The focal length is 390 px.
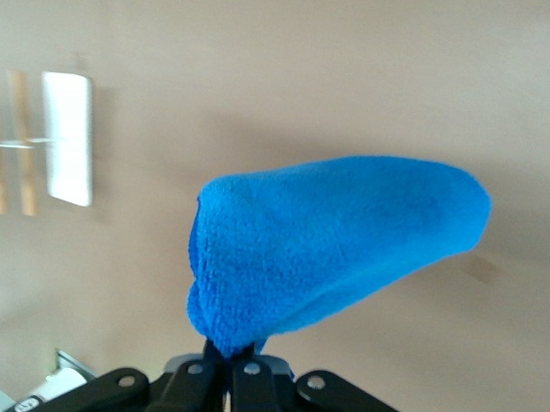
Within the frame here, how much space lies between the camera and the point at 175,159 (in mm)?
609

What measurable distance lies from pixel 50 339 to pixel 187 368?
95.6 centimetres

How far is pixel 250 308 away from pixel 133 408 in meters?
0.051

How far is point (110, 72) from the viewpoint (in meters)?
0.636

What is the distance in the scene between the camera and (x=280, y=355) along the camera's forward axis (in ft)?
1.916

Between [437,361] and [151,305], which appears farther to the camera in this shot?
[151,305]

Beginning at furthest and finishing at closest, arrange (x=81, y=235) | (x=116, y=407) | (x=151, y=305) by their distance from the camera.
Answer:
1. (x=81, y=235)
2. (x=151, y=305)
3. (x=116, y=407)

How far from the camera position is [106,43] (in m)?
0.628

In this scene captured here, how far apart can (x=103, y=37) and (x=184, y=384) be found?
67.0 centimetres

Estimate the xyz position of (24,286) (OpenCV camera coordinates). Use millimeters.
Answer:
(-597, 191, 902)

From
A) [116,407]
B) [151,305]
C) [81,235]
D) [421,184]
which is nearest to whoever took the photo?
[116,407]

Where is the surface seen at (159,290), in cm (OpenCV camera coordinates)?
(-20.5, 14.9, 68.3)

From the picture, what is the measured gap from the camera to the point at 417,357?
1.599ft

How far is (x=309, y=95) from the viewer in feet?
1.593

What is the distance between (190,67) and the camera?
22.08 inches

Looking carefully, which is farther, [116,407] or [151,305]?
[151,305]

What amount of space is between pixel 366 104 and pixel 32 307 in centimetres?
89.3

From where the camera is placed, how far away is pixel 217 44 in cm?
53.2

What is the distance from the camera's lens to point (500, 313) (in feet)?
1.425

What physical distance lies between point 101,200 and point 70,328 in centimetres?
33.3

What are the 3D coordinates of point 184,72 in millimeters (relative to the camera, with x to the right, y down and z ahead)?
(-135, -199, 568)

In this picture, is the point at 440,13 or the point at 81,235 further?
the point at 81,235

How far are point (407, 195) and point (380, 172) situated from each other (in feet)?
0.091
